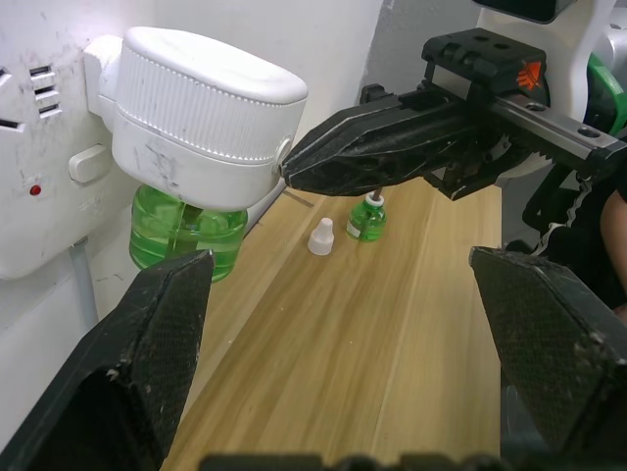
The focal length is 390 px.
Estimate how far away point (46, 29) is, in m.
0.115
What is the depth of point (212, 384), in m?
0.300
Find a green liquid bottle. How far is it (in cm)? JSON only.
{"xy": [186, 228], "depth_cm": 12.0}
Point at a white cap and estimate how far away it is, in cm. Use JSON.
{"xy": [321, 236], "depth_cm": 41.4}
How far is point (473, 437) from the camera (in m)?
0.301
